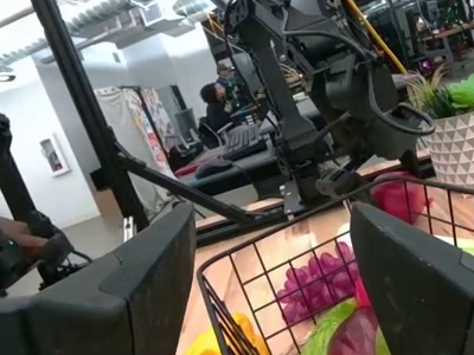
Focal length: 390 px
How far is the basket at <281, 334> from where the fingertips are?
[a] 183 cm [b] 84 cm [c] 38 cm [d] 18 cm
=> c
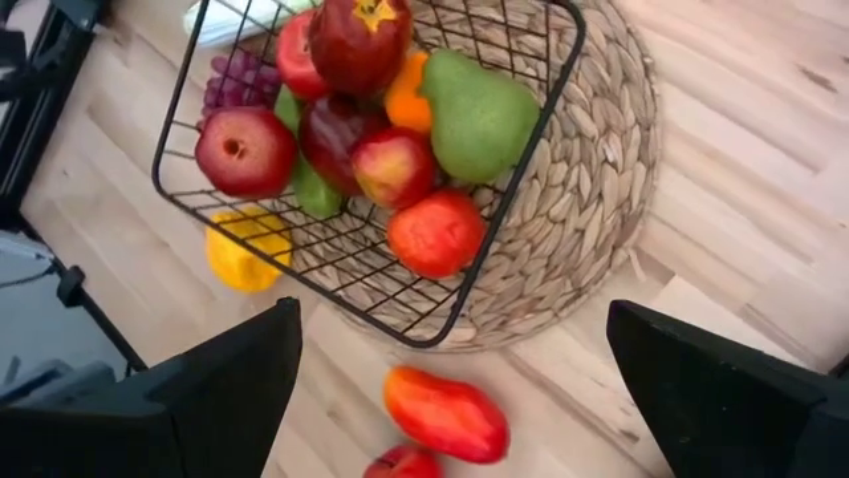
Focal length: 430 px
How far is the green pear at <484, 106> from where the fingertips are?
[a] 11 cm [b] 39 cm [c] 6 cm [d] 20 cm
=> d
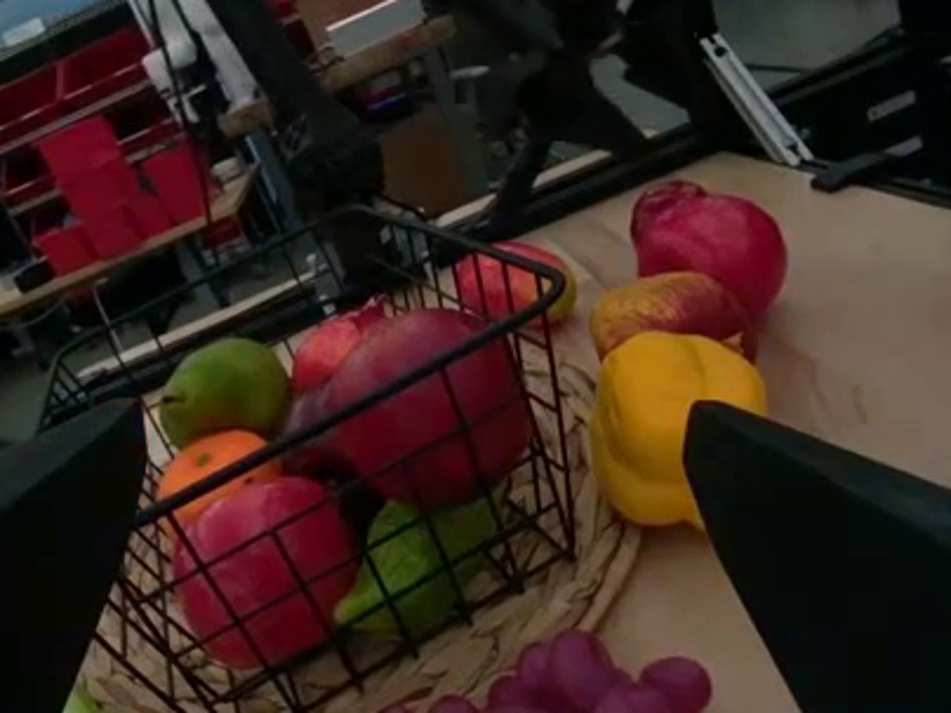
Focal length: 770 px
How far is the green pear at <229, 382> from where the fingertips are?
[a] 18 cm [b] 35 cm
=> b
